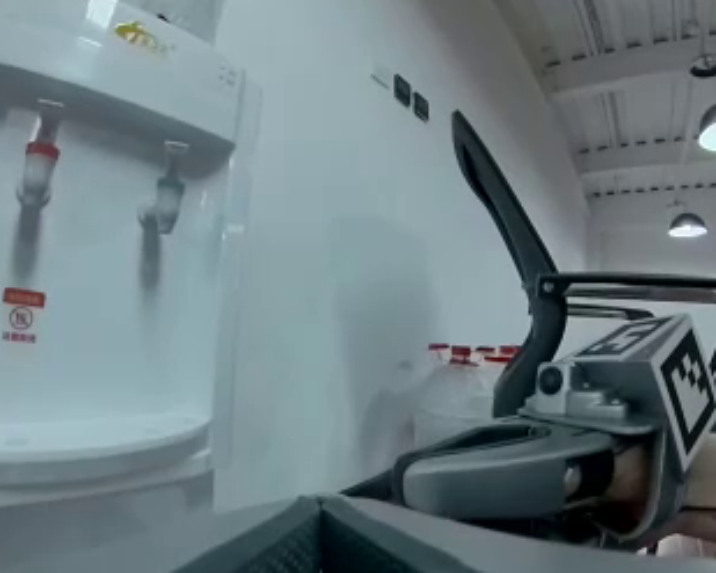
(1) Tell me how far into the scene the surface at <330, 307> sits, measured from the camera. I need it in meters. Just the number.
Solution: 0.874
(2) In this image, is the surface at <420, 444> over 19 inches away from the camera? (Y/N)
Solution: Y.
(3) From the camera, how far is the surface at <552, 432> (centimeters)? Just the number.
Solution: 16.5
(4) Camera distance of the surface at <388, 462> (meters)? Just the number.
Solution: 1.038
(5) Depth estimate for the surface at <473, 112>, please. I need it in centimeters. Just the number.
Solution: 163.9
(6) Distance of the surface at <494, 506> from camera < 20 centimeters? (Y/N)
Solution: Y.
